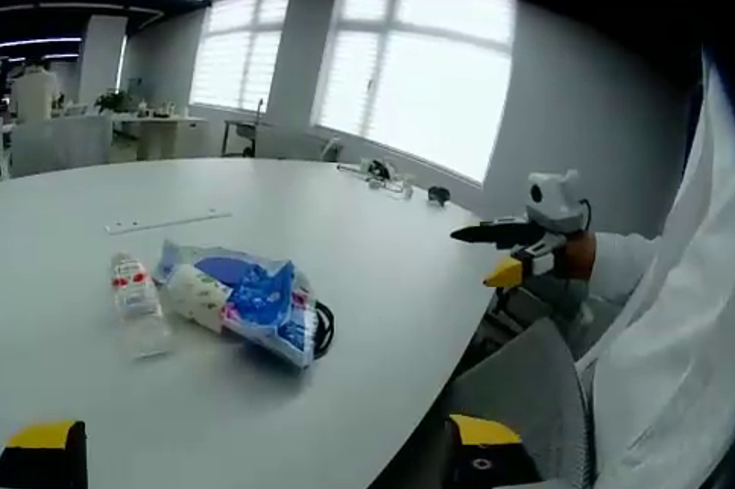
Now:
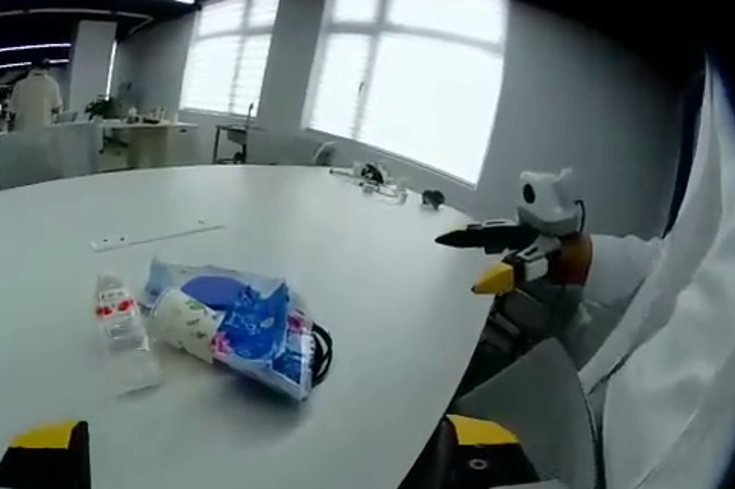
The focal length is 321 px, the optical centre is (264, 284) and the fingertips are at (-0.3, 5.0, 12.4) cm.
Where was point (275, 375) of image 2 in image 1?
[280, 342]
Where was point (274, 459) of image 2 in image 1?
[276, 424]
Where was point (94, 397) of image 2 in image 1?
[107, 364]
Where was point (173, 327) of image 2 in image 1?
[185, 299]
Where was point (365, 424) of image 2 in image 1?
[364, 396]
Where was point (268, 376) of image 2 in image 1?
[273, 342]
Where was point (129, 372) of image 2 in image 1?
[143, 339]
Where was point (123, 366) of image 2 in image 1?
[137, 334]
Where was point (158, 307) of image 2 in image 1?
[171, 281]
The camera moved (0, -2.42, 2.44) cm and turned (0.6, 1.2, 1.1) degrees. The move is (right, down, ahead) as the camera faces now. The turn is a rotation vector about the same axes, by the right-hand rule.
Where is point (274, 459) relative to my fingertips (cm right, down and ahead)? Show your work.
Match in image 1: (276, 424)
Lens distortion: too large to triangulate
Estimated depth: about 26.3 cm
Right of the camera: about 0.9 cm
Down from the camera: about 16.0 cm
Offset = (right, down, depth) - fingertips = (0.9, 16.0, 26.3) - (-0.3, 5.0, 12.4) = (1.2, 11.0, 13.9) cm
Between the fingers? no
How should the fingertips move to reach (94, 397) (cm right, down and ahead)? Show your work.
Match in image 1: (107, 364)
Lens distortion: too large to triangulate
Estimated depth: about 27.9 cm
Right of the camera: about -17.2 cm
Down from the camera: about 11.4 cm
Offset = (right, down, depth) - fingertips = (-17.2, 11.4, 27.9) - (-0.3, 5.0, 12.4) = (-16.9, 6.4, 15.5) cm
Between the fingers? no
